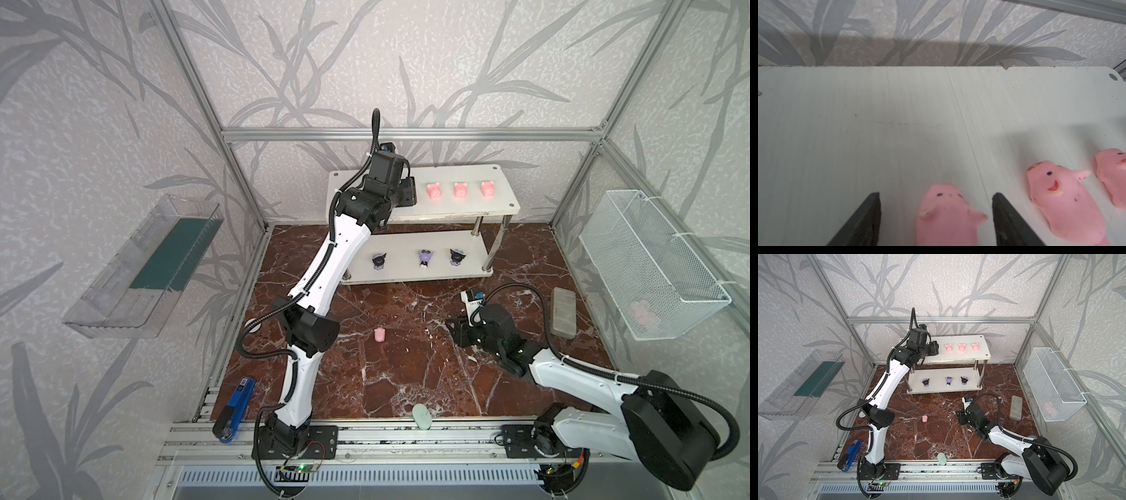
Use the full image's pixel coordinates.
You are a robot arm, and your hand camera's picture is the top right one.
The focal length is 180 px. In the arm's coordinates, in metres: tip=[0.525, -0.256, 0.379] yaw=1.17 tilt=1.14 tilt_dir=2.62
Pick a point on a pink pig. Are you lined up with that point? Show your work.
Pink pig: at (943, 221)
Spot straight below the gripper: (938, 202)
Error right in the picture ≈ 0.001 m
Error up in the picture ≈ -0.009 m
Picture right, in the arm's axes = (cos(yaw), sin(yaw)) = (cos(1.17), sin(1.17)) = (0.390, 0.921)
Picture up, in the arm's axes = (-sin(yaw), cos(yaw)) = (-0.921, 0.390)
Move = error right × picture right + error up × picture up = 0.001 × (0.390, 0.921) + (-0.009) × (-0.921, 0.390) = (0.009, -0.003) m
Goal = tip + move = (0.525, -0.256) + (0.009, -0.003) = (0.534, -0.259) m
Length of the move = √(0.009² + (-0.003)²) = 0.009 m
Lined up (within 0.02 m)? 0.009 < 0.02, so yes
